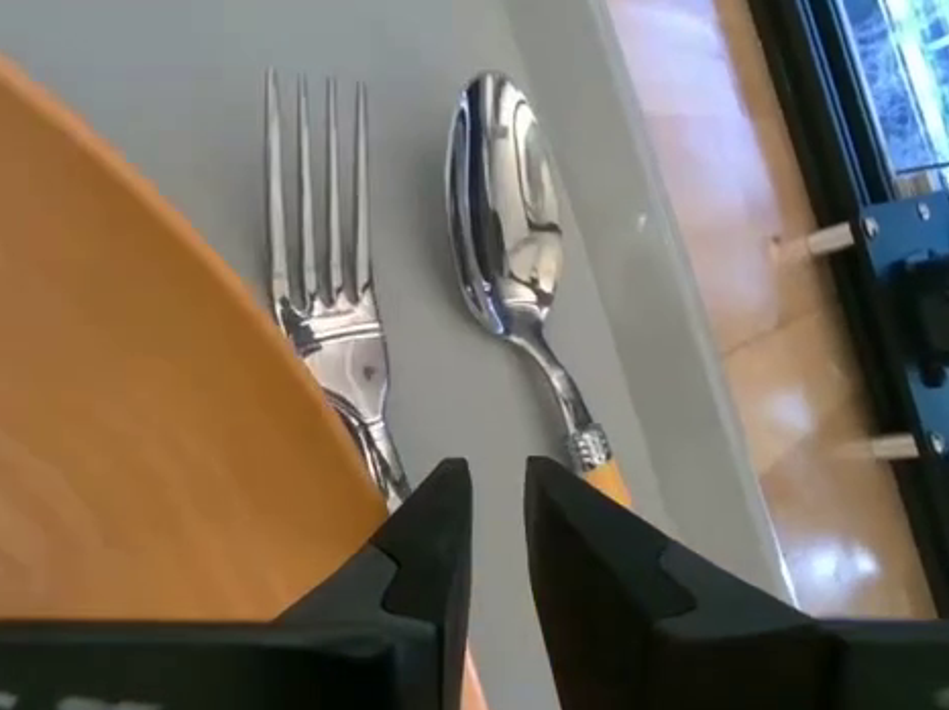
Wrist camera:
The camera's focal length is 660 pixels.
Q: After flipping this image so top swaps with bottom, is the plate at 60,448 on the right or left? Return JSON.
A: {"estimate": "left"}
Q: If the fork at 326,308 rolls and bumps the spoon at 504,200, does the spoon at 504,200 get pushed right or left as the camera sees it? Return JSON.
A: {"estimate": "right"}
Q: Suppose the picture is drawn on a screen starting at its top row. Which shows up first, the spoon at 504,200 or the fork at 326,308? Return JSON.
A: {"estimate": "the spoon"}
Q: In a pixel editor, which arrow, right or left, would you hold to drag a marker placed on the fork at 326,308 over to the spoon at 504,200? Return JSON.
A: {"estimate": "right"}
